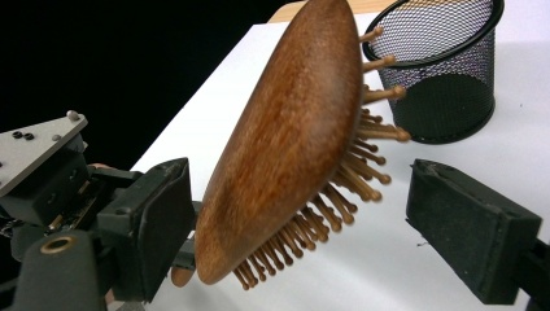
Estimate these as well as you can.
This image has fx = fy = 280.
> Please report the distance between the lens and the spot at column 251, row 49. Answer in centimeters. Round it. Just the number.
55
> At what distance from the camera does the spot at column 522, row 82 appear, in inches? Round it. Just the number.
10
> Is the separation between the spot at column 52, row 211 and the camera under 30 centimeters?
Yes
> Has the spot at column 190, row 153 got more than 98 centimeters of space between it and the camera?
No
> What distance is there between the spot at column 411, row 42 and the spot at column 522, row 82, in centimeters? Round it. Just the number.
10
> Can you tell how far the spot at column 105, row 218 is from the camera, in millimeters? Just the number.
64
